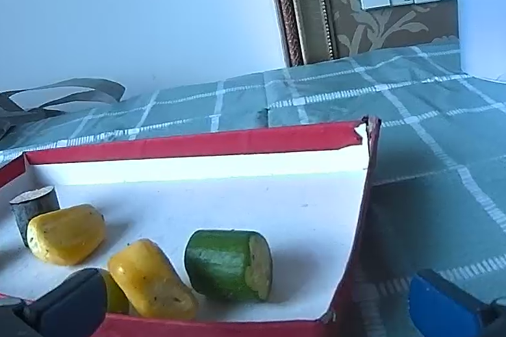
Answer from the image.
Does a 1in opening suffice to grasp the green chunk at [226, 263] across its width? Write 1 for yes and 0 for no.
0
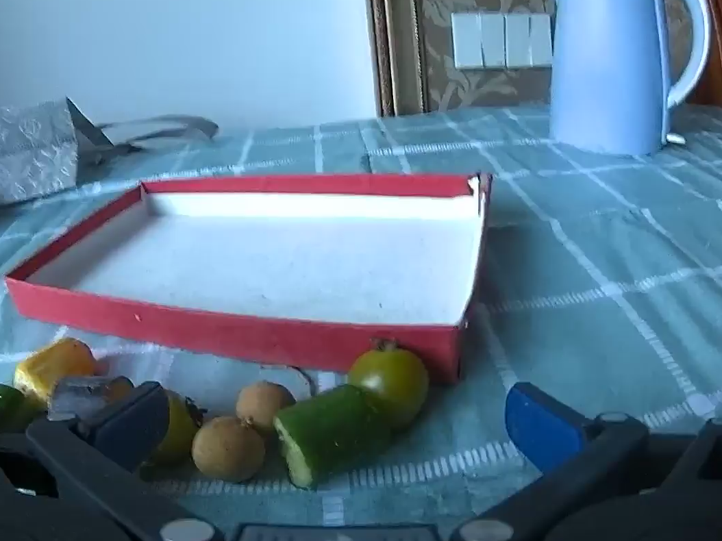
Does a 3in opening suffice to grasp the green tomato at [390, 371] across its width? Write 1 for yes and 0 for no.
1
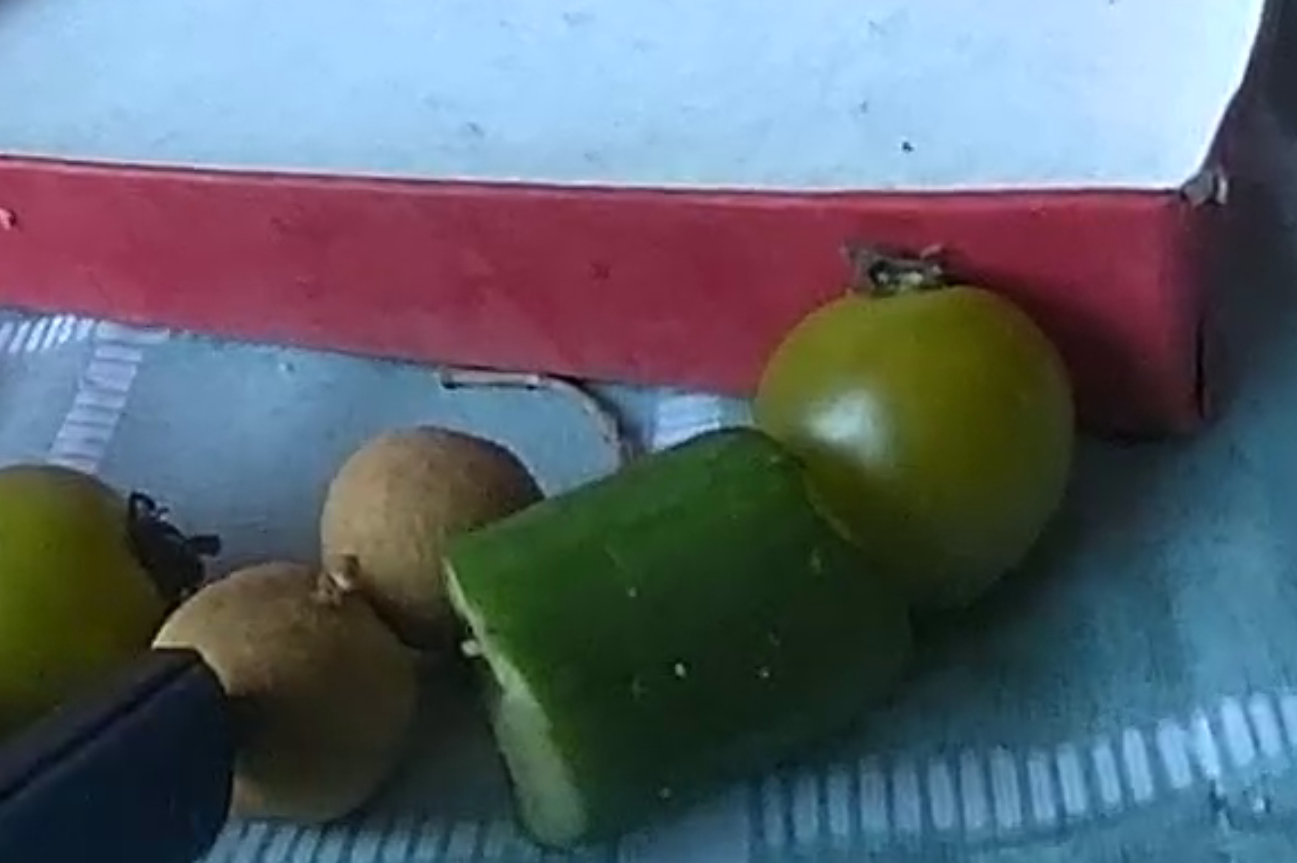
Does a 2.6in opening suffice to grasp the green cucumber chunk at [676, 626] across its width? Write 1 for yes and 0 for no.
1
